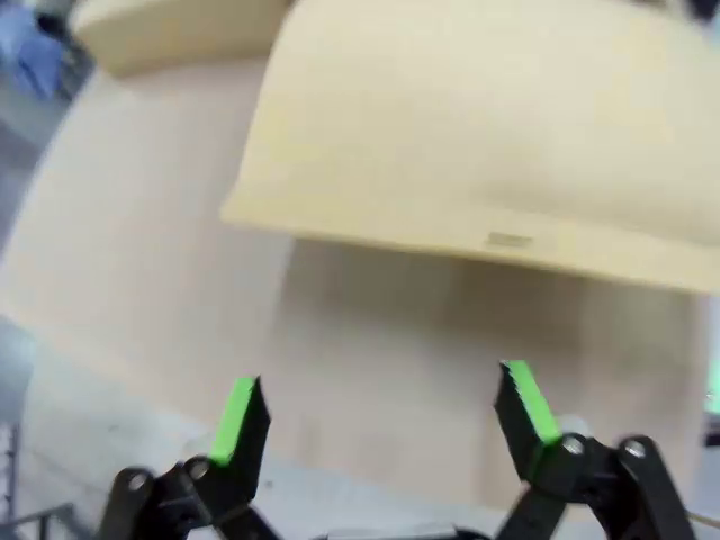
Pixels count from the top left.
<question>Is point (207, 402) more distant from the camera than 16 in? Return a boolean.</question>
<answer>false</answer>
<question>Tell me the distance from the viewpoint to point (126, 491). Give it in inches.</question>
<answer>3.1 in</answer>
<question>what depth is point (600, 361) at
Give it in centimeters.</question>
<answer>19.8 cm</answer>
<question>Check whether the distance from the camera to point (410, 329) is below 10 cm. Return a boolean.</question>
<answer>false</answer>
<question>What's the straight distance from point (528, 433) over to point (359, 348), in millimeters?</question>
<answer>133 mm</answer>
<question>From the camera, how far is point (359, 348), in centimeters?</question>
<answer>22.6 cm</answer>
